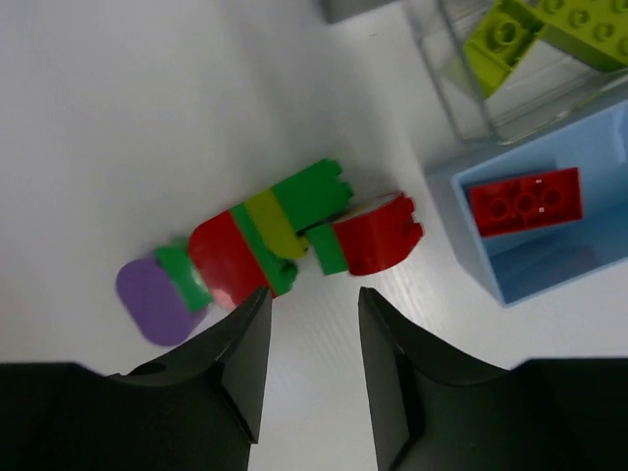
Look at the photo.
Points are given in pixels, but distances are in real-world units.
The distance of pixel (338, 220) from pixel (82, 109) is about 7.5 in.
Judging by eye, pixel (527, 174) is 9.7 in from the camera.
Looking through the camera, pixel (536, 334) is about 10.7 in away.
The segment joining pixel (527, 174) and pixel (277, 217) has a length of 6.4 in.
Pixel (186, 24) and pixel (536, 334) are 12.4 in apart.
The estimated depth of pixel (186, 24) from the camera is 9.7 in.
